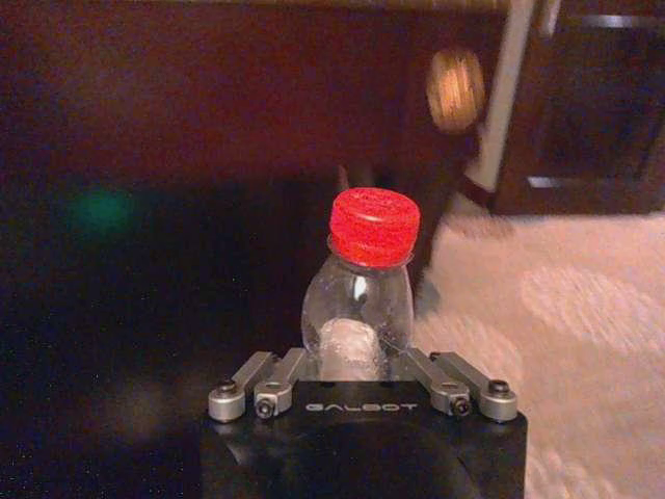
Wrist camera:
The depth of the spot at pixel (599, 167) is 1.82 m.
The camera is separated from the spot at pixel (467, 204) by 2.05 m.
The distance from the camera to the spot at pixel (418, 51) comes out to 0.28 m.
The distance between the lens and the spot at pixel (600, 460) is 0.83 m.
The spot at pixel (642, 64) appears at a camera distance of 1.62 m.
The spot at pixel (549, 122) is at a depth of 1.72 m.
